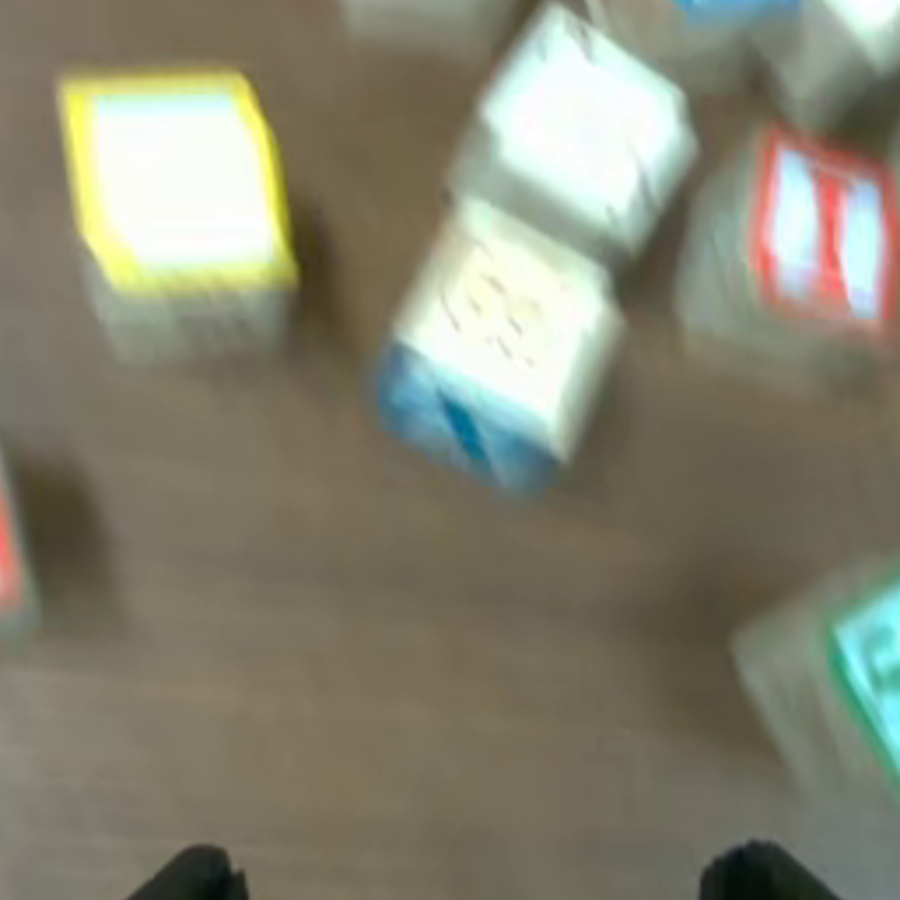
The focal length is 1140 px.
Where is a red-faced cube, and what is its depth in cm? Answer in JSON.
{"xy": [789, 274], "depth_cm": 20.9}
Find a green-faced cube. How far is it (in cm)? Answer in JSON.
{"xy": [866, 663], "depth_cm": 19.3}
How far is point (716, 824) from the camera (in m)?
0.211
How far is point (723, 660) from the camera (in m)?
0.218
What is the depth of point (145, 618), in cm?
19.2
